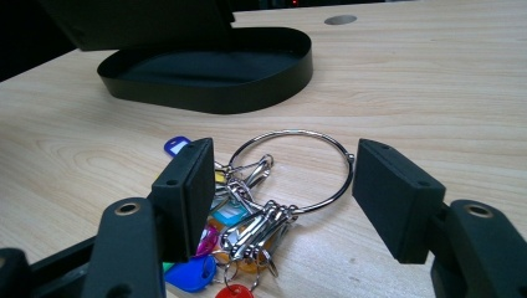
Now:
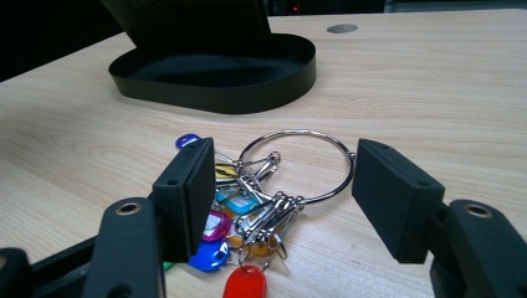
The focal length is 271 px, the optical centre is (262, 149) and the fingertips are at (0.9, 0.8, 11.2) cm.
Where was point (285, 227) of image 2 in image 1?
[277, 240]
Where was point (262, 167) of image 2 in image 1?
[254, 171]
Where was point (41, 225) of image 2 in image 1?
[19, 239]
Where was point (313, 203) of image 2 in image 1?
[308, 212]
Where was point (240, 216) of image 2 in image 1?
[228, 229]
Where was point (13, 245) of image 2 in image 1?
out of view
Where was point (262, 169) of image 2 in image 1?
[254, 174]
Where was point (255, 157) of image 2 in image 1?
[246, 161]
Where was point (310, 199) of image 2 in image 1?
[304, 208]
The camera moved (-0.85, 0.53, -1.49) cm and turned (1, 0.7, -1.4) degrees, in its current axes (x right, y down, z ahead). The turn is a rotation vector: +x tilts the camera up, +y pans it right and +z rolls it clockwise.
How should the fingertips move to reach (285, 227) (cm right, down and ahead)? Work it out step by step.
Same point in image 1: (277, 240)
Lens distortion: small
Corrected for the turn = (277, 240) rotated by (-1, -0.7, 1.4) degrees = (271, 246)
Disparity in y = 246 - 227 = 19 px
Pixels from centre = 246 - 149 = 97 px
Depth = (focal length * move down - pixels from centre * move ahead) / disparity = (271 * 0.53 - 97 * (-1.49)) / 19 = (143.63 - (-144.53)) / 19 = 288.16 / 19 = 15.2 cm
Right of the camera = (x - centre x) * depth / focal length = (285 - 262) * 15.2 / 271 = 1.3 cm
Down from the camera = (y - centre y) * depth / focal length = (227 - 149) * 15.2 / 271 = 4.4 cm
Offset = (right, down, depth) - fingertips = (1.3, 4.4, 15.2) - (0.9, 0.8, 11.2) = (0.4, 3.6, 4.0) cm
Between the fingers? no
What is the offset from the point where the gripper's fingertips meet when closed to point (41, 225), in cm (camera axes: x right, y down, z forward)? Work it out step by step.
Same point in image 1: (19, 239)
Lens distortion: small
Corrected for the turn = (19, 239) rotated by (-1, -0.7, 1.4) degrees = (9, 239)
Disparity in x = 9 - 41 = -32 px
Pixels from centre = 9 - 262 = -253 px
Depth = (focal length * move right - pixels from centre * move ahead) / disparity = (271 * (-0.85) - (-253) * (-1.49)) / (-32) = (-230.35 - 376.97) / (-32) = -607.32 / (-32) = 19.0 cm
Right of the camera ~ -15.7 cm
Down from the camera ~ 5.4 cm
Offset = (right, down, depth) - fingertips = (-15.7, 5.4, 19.0) - (0.9, 0.8, 11.2) = (-16.6, 4.6, 7.8) cm
Between the fingers? no
